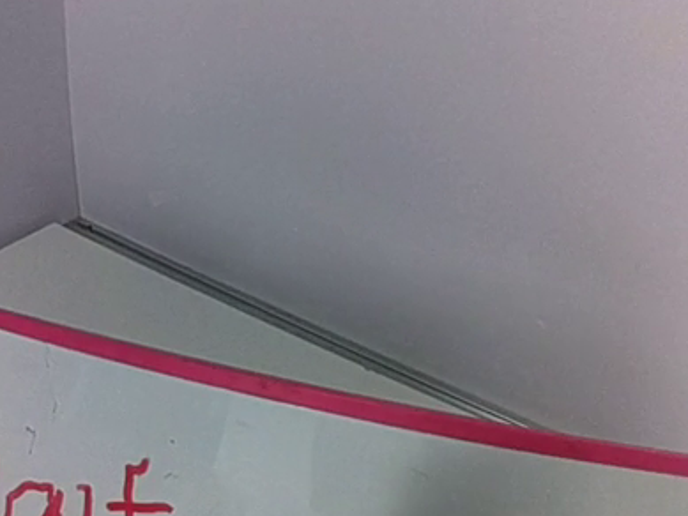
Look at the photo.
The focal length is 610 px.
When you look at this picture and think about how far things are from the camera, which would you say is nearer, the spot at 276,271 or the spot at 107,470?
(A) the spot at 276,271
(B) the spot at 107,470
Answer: (B)
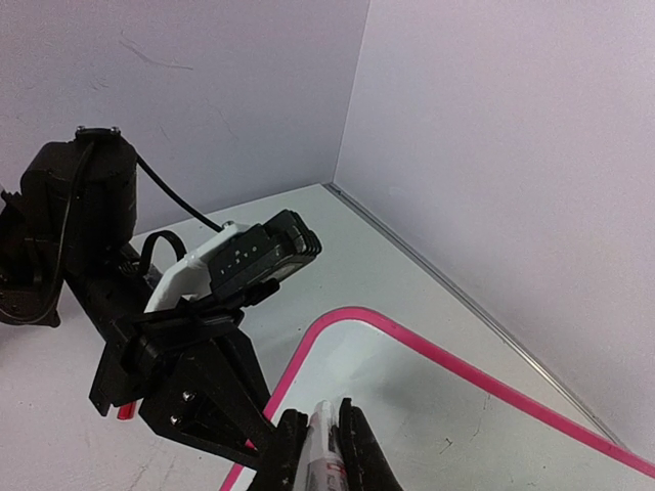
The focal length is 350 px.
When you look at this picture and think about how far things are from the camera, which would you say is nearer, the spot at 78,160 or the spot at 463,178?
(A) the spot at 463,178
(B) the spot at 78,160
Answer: (B)
